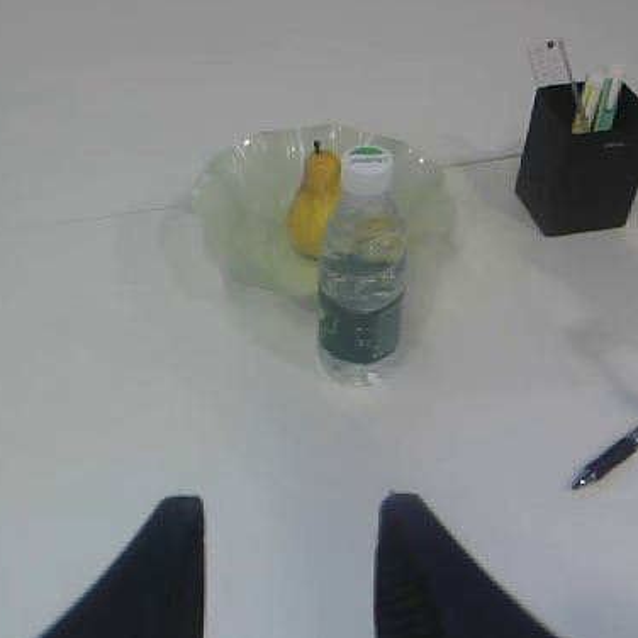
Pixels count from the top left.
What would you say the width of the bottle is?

0.056 m

